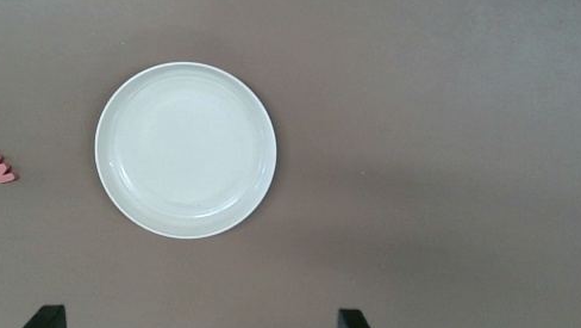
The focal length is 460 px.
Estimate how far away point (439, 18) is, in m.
0.497
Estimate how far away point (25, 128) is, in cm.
52.5
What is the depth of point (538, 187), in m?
0.538
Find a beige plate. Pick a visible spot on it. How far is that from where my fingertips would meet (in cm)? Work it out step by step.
Where the fingertips would meet: at (206, 319), depth ≈ 16.4 cm
Beige plate: at (187, 150), depth ≈ 52.5 cm
Ahead = object depth − fingertip depth = 52.5 − 16.4 = 36.1 cm
Right of the fingertips ≈ -4.5 cm
Down from the fingertips ≈ -6.0 cm
Straight-line distance = √(ahead² + right² + down²) = √(36.1² + (-4.5)² + (-6.0)²) = 36.9 cm
